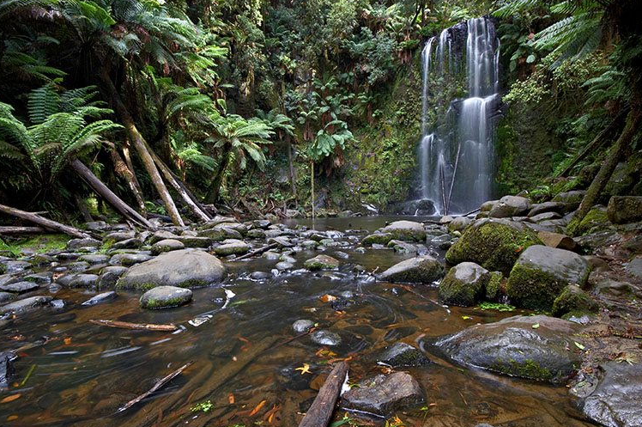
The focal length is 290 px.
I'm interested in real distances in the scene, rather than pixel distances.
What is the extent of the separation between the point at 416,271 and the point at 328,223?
8.10 m

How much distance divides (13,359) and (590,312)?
4156 millimetres

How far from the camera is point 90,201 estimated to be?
767 centimetres

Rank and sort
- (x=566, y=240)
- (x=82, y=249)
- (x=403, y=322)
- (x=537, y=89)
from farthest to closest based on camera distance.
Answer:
1. (x=537, y=89)
2. (x=82, y=249)
3. (x=566, y=240)
4. (x=403, y=322)

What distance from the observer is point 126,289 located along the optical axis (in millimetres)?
3341

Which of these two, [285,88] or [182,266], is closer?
[182,266]

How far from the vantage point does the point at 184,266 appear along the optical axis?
363 cm

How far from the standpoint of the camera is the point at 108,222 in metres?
7.08

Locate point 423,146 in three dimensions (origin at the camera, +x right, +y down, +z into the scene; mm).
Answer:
(5680, -3706, 16162)

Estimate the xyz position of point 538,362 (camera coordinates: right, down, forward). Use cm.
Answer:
(124, 85, 163)

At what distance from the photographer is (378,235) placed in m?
6.46

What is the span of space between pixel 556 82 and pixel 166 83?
13.4m

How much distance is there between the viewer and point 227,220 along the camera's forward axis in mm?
8760

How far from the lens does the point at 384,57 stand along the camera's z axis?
56.3 ft

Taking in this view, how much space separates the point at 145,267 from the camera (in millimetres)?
3609

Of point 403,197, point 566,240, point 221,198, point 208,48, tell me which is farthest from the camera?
point 403,197

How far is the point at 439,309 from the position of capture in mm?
2719

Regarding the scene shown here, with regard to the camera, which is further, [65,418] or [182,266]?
[182,266]

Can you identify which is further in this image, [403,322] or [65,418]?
[403,322]

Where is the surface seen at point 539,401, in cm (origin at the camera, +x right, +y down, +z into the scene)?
(108, 93, 142)

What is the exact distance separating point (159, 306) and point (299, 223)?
29.3ft

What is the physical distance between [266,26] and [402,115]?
10665 millimetres

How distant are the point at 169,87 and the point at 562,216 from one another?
11.1 m
